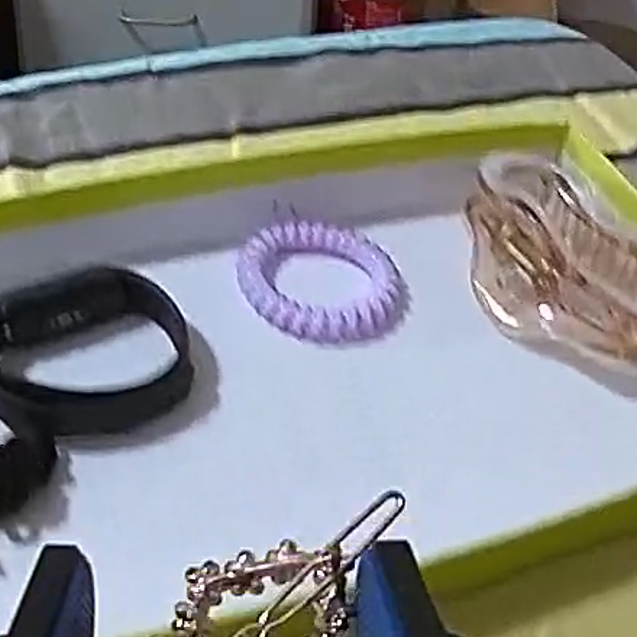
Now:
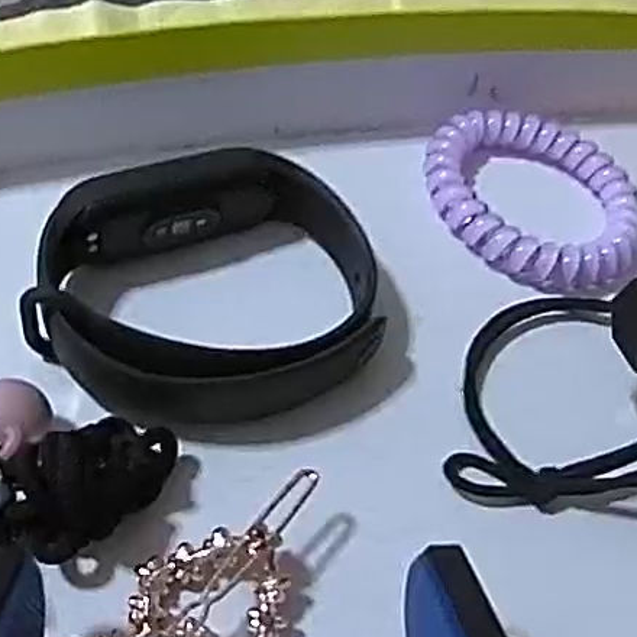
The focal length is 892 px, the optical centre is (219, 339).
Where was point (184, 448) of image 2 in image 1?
[62, 450]
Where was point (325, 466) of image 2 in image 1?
[155, 465]
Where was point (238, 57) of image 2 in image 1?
[102, 205]
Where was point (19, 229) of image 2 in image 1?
out of view
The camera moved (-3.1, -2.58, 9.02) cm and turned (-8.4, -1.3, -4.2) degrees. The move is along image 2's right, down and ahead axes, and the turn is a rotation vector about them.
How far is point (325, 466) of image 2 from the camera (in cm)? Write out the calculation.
Same point in image 1: (155, 465)
Lens distortion: small
Without the rotation = (155, 465) rotated by (8.4, 1.3, 4.2) degrees = (172, 329)
Parallax in x = 172 − 325 = -153 px
Pixels from centre = 172 − 219 = -47 px
Depth = (focal length × move right − pixels from centre × move ahead) / parallax = (892 × (-3.1) − (-47) × 9.02) / (-153) = (-2765.2 − (-423.94)) / (-153) = -2341.26 / (-153) = 15.3 cm
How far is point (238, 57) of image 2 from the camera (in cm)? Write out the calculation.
Same point in image 1: (102, 205)
Lens distortion: too large to triangulate
Estimated depth ≈ 18.6 cm
